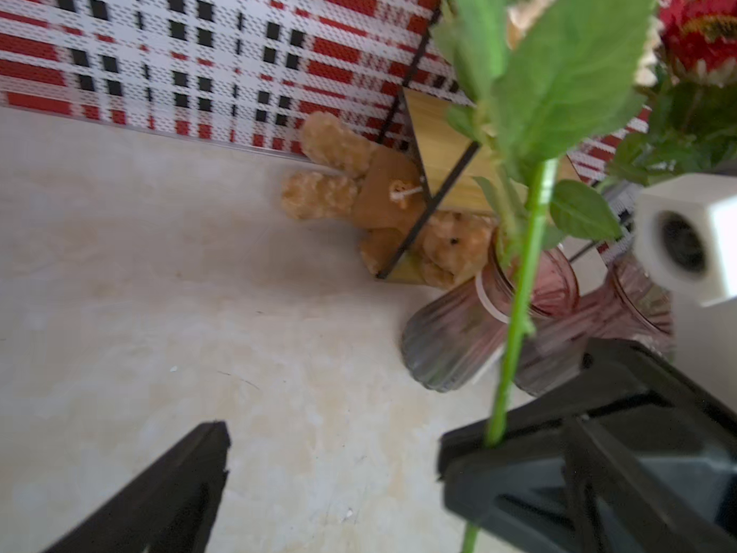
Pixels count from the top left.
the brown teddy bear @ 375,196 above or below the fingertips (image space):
above
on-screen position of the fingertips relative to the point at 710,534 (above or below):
above
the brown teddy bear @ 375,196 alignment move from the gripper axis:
2 centimetres left / 9 centimetres down
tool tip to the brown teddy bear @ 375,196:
41 centimetres
